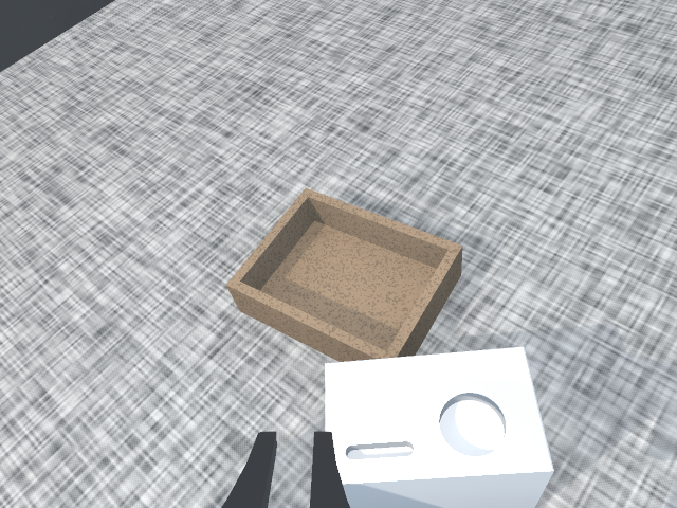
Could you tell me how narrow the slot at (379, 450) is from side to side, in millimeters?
4

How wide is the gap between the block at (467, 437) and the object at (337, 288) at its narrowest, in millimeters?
11

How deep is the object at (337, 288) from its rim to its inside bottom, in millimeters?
18

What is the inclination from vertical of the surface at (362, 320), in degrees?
90

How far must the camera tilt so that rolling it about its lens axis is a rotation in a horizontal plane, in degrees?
38

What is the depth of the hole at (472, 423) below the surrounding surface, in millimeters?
6

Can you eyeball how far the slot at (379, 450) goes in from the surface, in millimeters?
4

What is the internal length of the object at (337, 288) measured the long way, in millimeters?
72

